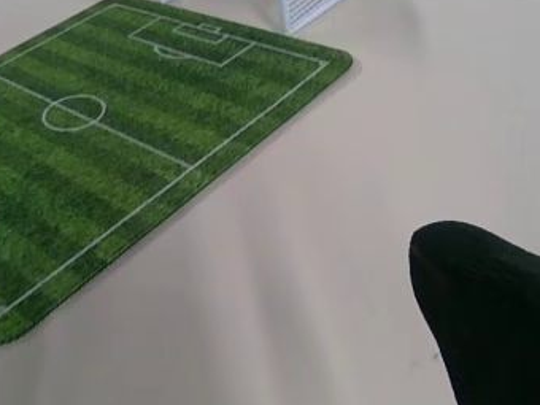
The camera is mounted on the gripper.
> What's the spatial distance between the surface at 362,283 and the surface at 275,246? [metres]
That's roughly 0.036 m.
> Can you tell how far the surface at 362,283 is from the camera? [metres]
Maybe 0.227 m.
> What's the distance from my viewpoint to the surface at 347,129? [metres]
Approximately 0.297 m.
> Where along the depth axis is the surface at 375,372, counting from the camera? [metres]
Depth: 0.200 m.
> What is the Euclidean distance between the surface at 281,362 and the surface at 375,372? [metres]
They're about 0.029 m apart.
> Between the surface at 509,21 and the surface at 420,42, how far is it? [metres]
0.052 m or so.
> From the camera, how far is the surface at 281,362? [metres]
The camera is 0.204 m from the surface at 281,362.
